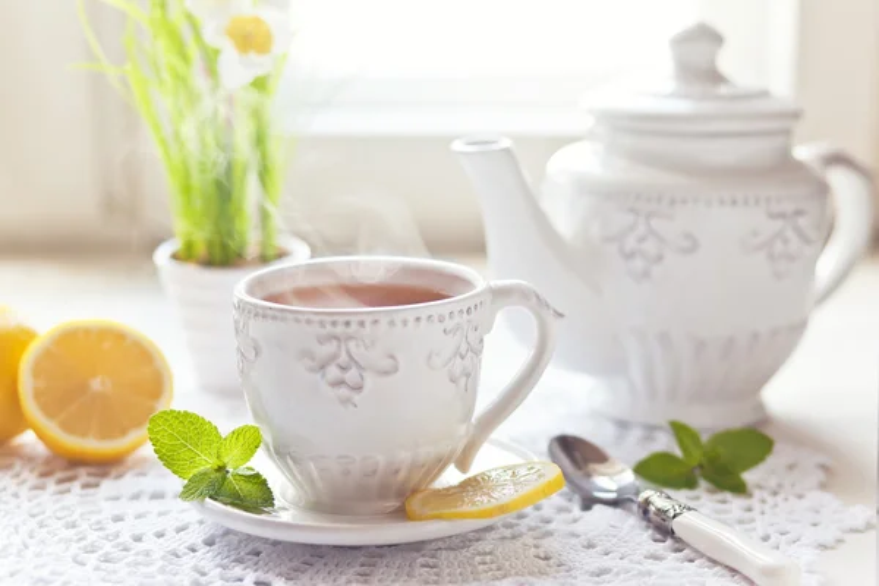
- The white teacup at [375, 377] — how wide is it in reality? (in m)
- 0.132 m
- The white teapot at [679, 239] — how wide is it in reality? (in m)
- 0.193 m
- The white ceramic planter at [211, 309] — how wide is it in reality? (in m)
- 0.077 m
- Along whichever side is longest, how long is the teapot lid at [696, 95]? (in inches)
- 4.2 in
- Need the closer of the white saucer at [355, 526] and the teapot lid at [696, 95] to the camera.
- The white saucer
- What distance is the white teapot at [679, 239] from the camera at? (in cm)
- 96.3 cm
